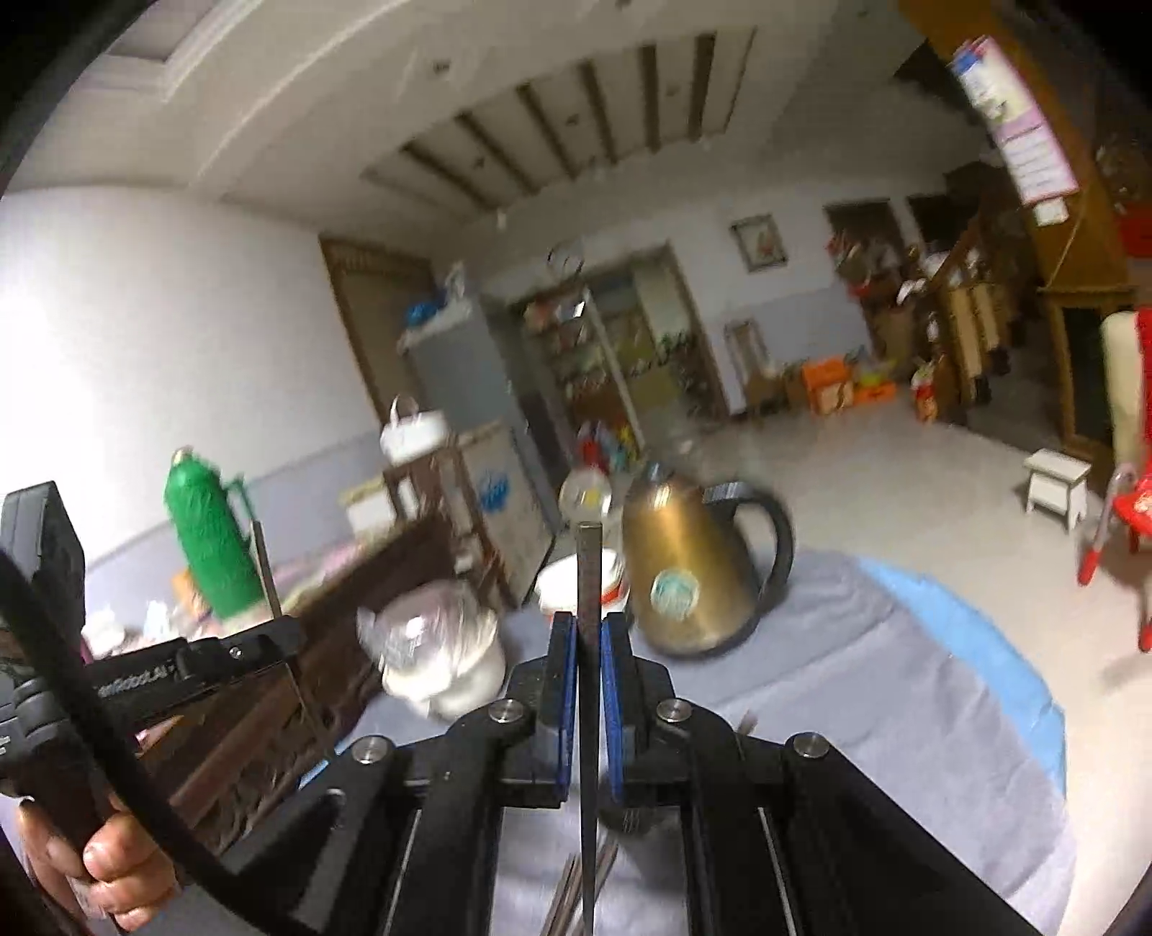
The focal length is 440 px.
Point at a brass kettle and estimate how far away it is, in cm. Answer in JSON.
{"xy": [702, 596], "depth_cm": 46.1}
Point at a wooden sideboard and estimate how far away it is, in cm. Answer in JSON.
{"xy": [237, 749], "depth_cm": 38.5}
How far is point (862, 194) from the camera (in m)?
3.193
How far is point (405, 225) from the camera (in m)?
2.815
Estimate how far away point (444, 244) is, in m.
3.580
